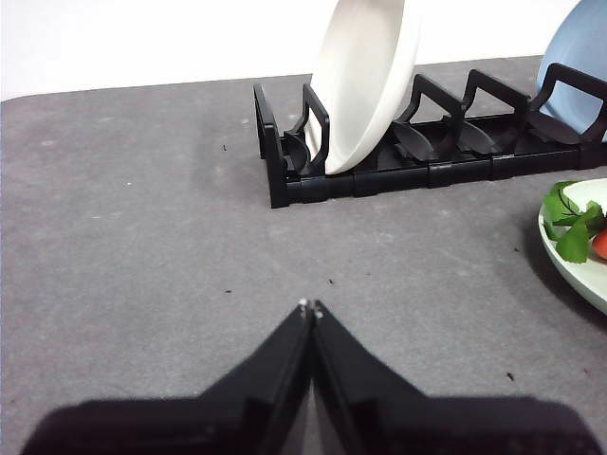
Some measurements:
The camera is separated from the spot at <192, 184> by 42.2 cm.
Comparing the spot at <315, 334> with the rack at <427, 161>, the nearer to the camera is the spot at <315, 334>.
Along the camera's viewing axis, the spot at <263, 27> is 68.0 cm out.
